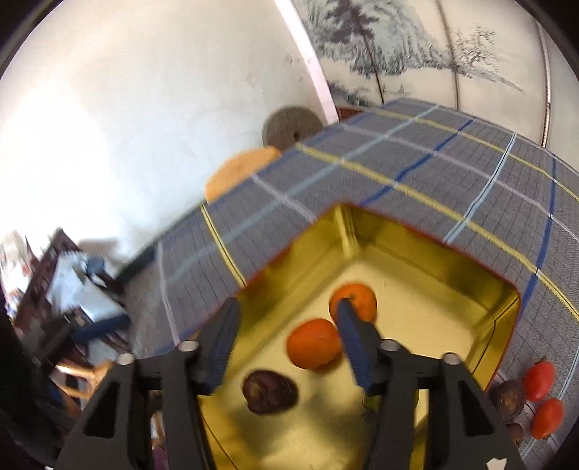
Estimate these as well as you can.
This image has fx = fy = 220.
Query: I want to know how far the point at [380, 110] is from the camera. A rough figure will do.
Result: 42 centimeters
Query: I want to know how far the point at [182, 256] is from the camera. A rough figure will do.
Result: 31 centimeters
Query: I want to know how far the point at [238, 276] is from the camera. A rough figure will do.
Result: 25 centimeters
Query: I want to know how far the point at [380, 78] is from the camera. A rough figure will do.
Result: 91 centimeters
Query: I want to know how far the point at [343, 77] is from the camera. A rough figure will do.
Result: 113 centimeters
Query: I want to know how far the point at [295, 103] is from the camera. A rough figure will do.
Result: 141 centimeters
